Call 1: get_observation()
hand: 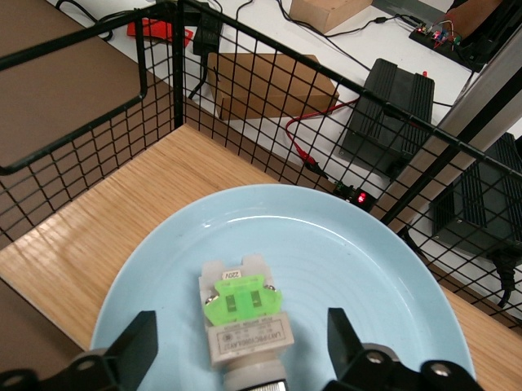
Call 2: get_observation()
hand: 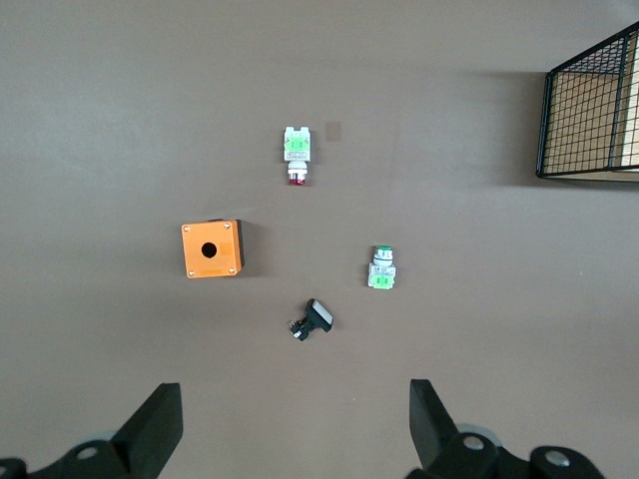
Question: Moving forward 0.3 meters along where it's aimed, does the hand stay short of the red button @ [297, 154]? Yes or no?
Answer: yes

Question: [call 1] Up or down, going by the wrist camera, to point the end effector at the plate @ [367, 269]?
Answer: up

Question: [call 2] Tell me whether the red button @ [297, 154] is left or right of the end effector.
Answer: left

